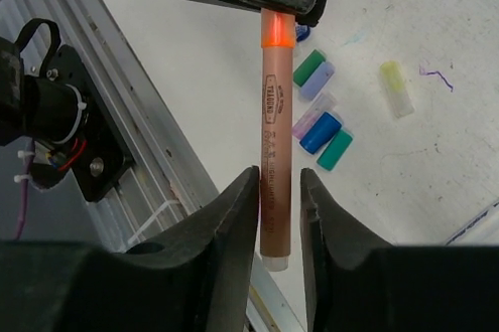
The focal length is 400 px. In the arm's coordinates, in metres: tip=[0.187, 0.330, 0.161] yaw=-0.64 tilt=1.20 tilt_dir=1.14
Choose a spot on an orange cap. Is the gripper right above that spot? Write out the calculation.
Orange cap: pixel (278, 25)
Where the gripper would land: (278, 178)
Offset right in the picture ≈ 0.012 m
Offset up in the picture ≈ 0.050 m
Picture right, in the arm's axes = (cos(yaw), sin(yaw)) = (cos(-0.64), sin(-0.64)) = (0.802, -0.597)
Picture up, in the arm's axes = (-sin(yaw), cos(yaw)) = (0.597, 0.802)
Move = offset right × picture right + offset up × picture up = 0.012 × (0.802, -0.597) + 0.050 × (0.597, 0.802) = (0.039, 0.033) m
Target = tip + move = (0.187, 0.330) + (0.039, 0.033) = (0.226, 0.363) m
Distance to move = √(0.039² + 0.033²) = 0.051 m
Lined up (within 0.02 m)? 0.051 ≥ 0.02, so no
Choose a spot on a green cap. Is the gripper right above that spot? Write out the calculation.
Green cap: pixel (339, 144)
Where the gripper would land: (278, 178)
Offset right in the picture ≈ -0.027 m (as if seen from straight overhead; perspective puts the point's pixel right of the landing spot)
Offset up in the picture ≈ 0.045 m
Picture right, in the arm's axes = (cos(yaw), sin(yaw)) = (cos(-0.64), sin(-0.64)) = (0.802, -0.597)
Picture up, in the arm's axes = (-sin(yaw), cos(yaw)) = (0.597, 0.802)
Move = offset right × picture right + offset up × picture up = -0.027 × (0.802, -0.597) + 0.045 × (0.597, 0.802) = (0.005, 0.052) m
Target = tip + move = (0.187, 0.330) + (0.005, 0.052) = (0.192, 0.382) m
Distance to move = √(0.005² + 0.052²) = 0.052 m
Lined up (within 0.02 m)? 0.052 ≥ 0.02, so no
